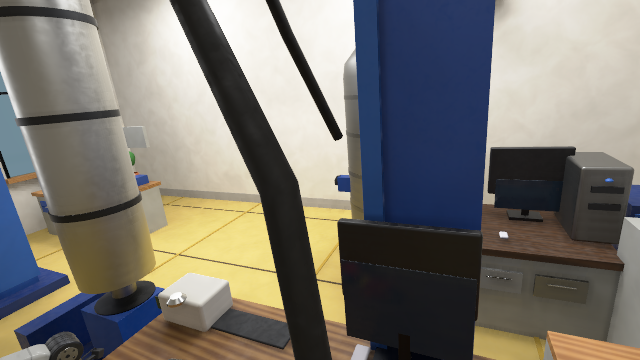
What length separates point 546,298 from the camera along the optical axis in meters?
2.37

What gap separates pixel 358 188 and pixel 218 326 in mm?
1820

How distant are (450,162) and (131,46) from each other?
7379 mm

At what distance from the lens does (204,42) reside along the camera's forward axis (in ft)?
1.83

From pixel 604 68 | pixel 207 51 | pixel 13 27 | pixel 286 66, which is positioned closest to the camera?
pixel 207 51

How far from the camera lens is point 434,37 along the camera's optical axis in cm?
101.1

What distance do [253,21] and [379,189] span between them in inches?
195.76

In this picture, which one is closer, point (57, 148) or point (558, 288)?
point (57, 148)

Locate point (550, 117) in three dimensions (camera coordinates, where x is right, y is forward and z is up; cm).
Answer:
(293.0, 393.6, 79.5)

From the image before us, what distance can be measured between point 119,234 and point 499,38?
4.62 m

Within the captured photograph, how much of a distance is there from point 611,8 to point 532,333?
11.855 feet

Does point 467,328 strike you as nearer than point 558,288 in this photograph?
Yes

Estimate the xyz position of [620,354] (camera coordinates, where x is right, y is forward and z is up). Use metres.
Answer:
(1.461, 1.505, -0.848)

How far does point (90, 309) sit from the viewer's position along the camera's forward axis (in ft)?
8.04

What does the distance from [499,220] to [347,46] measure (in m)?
3.25

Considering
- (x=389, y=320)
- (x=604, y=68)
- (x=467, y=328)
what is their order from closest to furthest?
(x=467, y=328) < (x=389, y=320) < (x=604, y=68)

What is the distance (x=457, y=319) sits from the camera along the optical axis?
1140mm

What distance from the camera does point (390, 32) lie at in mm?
1059

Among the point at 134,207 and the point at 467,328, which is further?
the point at 134,207

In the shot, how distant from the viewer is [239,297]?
332.8cm

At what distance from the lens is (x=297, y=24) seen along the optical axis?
4.89 meters

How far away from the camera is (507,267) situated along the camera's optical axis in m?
2.42

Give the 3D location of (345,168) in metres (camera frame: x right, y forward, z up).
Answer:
(0.434, 5.270, 0.196)
